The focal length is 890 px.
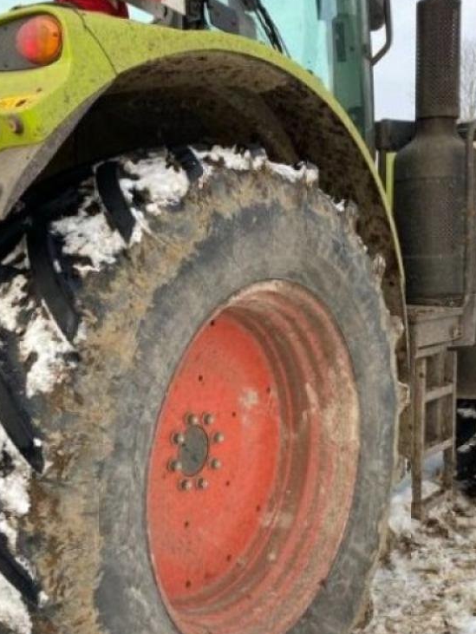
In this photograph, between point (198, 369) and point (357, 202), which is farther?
point (357, 202)

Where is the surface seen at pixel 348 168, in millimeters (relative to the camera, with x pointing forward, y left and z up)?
(2574, -316, 426)

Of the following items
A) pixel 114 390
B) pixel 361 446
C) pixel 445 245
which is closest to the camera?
pixel 114 390

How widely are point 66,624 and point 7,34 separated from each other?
1.08 meters

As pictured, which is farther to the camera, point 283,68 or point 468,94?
point 468,94

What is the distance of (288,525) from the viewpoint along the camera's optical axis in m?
2.39

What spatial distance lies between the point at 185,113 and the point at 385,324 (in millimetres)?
781

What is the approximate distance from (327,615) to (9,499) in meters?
1.10

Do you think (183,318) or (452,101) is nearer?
(183,318)

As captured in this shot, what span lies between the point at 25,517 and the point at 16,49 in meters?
0.85

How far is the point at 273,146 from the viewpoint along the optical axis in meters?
2.41

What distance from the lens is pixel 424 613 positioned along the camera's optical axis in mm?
2923

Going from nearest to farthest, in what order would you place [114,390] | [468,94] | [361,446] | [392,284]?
[114,390] < [361,446] < [392,284] < [468,94]

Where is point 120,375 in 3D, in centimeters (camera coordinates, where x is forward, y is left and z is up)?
(157, 21, -10)

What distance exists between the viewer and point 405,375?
10.3 ft

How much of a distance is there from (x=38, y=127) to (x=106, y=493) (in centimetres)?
64

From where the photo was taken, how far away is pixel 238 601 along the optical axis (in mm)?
2241

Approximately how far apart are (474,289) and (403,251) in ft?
1.04

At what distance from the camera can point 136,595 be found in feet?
5.39

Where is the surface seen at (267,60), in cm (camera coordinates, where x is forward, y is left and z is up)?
(200, -7, 57)

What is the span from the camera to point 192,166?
1.82m

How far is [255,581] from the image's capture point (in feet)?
7.60

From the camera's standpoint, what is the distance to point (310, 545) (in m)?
2.34
